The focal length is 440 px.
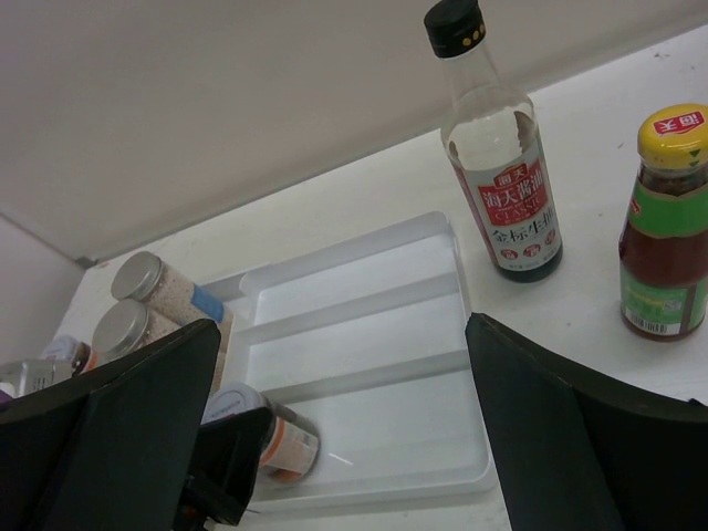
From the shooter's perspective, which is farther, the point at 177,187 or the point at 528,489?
the point at 177,187

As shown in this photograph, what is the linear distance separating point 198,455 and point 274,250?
0.360 meters

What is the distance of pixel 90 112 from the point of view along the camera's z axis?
616 mm

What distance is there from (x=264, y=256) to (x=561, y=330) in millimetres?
394

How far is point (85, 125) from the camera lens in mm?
635

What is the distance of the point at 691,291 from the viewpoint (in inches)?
10.49

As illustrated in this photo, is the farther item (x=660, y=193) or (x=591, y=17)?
(x=591, y=17)

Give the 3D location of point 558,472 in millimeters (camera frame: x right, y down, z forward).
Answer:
(38, 39, 82)

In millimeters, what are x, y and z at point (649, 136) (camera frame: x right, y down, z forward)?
(141, -64, 206)

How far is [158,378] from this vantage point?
4.11 inches

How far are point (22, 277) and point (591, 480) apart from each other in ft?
3.292

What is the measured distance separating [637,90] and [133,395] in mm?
564

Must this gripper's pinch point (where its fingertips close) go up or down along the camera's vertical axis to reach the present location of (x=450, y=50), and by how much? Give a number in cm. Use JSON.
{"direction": "up", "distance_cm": 14.5}

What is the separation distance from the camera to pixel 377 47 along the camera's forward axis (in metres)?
0.531

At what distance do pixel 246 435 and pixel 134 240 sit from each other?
674 mm

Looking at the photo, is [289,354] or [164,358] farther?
[289,354]

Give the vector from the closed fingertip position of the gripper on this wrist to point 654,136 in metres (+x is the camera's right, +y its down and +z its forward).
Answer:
(0.147, -0.083, 0.056)

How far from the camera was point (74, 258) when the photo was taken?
91.0 centimetres

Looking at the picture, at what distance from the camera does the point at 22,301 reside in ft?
2.642

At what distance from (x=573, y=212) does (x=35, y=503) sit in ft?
1.476

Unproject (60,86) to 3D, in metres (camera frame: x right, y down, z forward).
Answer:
(-0.403, -0.248, 0.585)

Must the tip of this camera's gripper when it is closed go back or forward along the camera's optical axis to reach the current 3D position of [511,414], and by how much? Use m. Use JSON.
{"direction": "back", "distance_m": 0.043}

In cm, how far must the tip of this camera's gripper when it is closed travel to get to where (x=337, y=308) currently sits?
31.6

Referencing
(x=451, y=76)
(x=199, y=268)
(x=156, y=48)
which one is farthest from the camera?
(x=199, y=268)

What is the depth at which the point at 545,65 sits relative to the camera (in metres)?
0.546

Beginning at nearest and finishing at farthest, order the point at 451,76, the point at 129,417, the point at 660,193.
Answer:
1. the point at 129,417
2. the point at 660,193
3. the point at 451,76

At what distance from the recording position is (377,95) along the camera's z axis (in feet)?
1.919
